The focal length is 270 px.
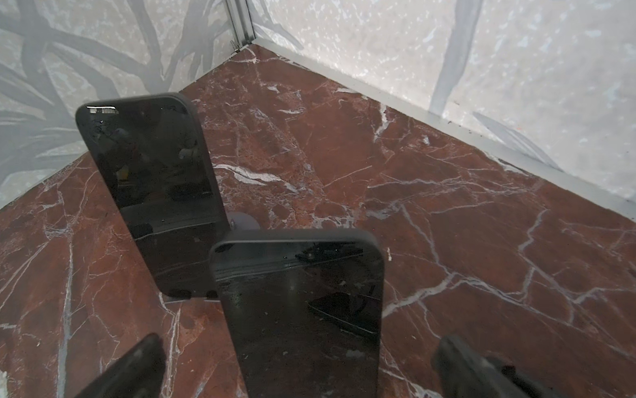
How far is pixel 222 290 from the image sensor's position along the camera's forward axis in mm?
119

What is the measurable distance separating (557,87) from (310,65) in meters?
0.311

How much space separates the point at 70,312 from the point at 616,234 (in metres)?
0.493

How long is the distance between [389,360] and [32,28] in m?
0.543

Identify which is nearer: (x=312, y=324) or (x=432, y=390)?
(x=312, y=324)

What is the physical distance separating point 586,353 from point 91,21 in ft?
2.071

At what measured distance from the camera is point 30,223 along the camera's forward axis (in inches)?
12.09

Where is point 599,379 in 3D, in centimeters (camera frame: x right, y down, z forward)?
(18.6, 11.2, 20.2)

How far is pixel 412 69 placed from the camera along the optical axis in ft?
1.165

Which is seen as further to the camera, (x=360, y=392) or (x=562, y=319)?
(x=562, y=319)

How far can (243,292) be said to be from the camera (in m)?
0.118

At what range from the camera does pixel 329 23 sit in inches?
15.63

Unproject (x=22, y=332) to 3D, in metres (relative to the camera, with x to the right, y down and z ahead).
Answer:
(-0.281, 0.119, 0.240)

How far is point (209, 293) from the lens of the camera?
0.697 ft

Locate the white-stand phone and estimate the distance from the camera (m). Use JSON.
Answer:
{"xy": [296, 303], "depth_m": 0.120}

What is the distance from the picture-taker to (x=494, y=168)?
0.296 metres

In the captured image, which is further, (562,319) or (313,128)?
(313,128)

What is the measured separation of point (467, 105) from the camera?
13.23 inches
